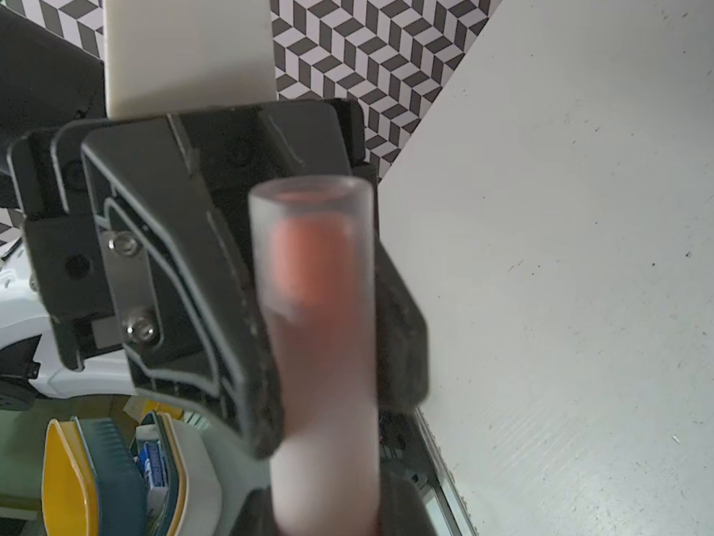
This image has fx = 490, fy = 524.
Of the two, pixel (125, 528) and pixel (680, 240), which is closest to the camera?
pixel (680, 240)
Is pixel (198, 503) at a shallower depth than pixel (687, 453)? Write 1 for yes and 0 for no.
0
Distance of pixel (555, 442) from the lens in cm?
36.3
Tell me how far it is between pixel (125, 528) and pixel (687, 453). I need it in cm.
54.0
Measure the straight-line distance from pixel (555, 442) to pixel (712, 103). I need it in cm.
23.9
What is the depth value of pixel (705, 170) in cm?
34.3
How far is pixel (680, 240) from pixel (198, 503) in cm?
54.7
